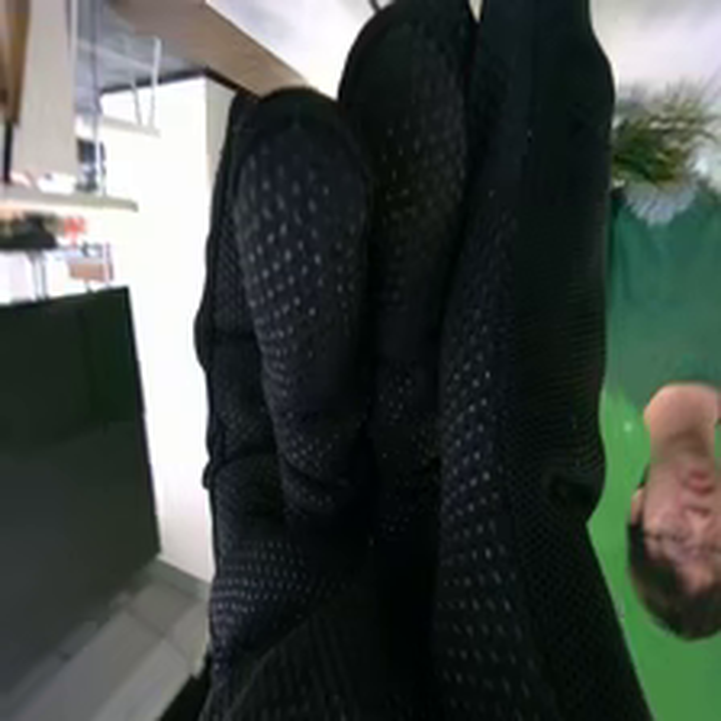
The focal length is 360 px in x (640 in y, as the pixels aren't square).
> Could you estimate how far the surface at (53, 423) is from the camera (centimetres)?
~59.3 cm
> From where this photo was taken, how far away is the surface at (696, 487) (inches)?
~30.3 in
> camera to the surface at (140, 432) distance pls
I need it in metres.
~0.746 m
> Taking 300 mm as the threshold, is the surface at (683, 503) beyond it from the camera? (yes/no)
yes
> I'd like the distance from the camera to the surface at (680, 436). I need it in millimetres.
~817 mm
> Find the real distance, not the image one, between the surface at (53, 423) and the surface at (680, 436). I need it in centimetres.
~125.1 cm
